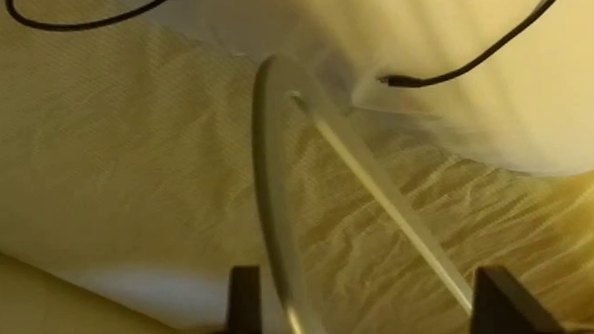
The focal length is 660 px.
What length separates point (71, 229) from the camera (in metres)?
1.159

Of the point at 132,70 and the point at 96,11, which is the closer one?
the point at 96,11

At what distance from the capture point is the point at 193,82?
33.95 inches

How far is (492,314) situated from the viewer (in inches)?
6.28

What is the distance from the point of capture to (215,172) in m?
1.032

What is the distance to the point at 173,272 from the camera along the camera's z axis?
1310 millimetres

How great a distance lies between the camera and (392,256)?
1.292 metres

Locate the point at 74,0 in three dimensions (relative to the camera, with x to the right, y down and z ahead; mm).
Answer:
(-234, -174, 697)

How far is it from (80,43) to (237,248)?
558 millimetres

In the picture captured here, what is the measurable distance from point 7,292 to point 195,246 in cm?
44.7

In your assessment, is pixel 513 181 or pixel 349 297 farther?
pixel 349 297

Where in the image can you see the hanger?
[276,192]

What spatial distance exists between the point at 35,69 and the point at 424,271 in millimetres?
849

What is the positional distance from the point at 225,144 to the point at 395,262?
505mm

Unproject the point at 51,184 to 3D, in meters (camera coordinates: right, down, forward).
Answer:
(-0.394, 0.027, 1.039)

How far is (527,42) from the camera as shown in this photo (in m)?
0.529

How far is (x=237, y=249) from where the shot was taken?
1.236 m

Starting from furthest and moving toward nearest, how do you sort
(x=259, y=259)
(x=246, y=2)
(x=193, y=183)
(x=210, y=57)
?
(x=259, y=259), (x=193, y=183), (x=210, y=57), (x=246, y=2)
